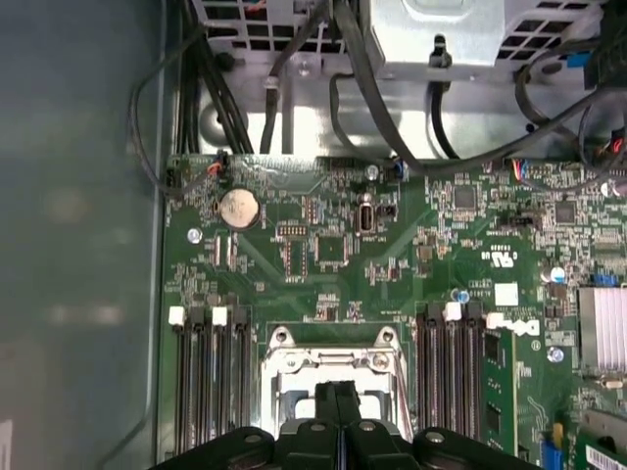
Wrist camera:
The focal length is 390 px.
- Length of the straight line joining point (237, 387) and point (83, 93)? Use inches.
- approximately 5.9 inches
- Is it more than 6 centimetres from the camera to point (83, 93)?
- yes
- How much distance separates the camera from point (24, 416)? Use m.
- approximately 0.104 metres
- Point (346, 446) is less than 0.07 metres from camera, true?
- no
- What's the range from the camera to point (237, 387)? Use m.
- approximately 0.199 metres
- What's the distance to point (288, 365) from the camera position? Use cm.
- approximately 19.7 centimetres
